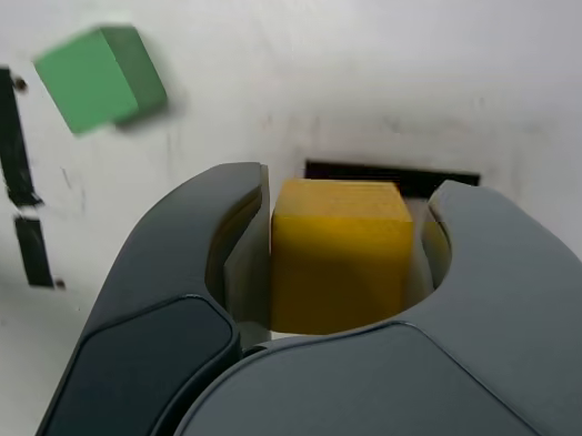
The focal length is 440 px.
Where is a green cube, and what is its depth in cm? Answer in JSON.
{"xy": [100, 78], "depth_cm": 20.0}
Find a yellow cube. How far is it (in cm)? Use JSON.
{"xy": [342, 233], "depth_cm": 10.9}
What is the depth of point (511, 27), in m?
0.197
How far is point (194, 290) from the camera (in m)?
0.077
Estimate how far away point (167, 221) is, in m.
0.095
